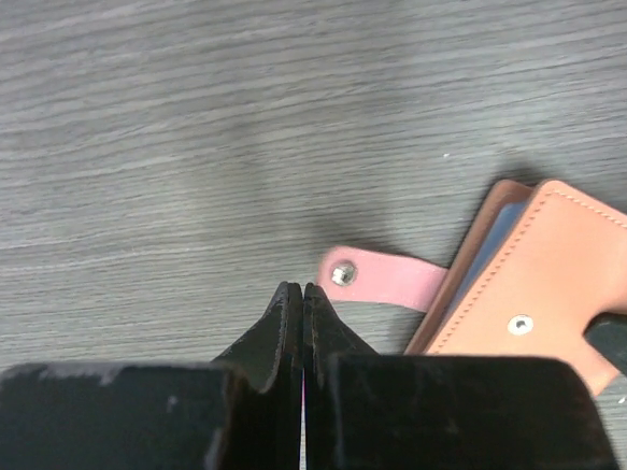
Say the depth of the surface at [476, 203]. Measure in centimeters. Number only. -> 16.1
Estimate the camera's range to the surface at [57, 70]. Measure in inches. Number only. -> 5.8
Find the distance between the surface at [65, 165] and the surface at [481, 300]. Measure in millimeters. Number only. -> 166
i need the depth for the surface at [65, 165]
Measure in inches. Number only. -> 6.3
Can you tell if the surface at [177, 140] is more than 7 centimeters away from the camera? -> Yes
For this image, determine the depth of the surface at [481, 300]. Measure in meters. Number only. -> 0.156
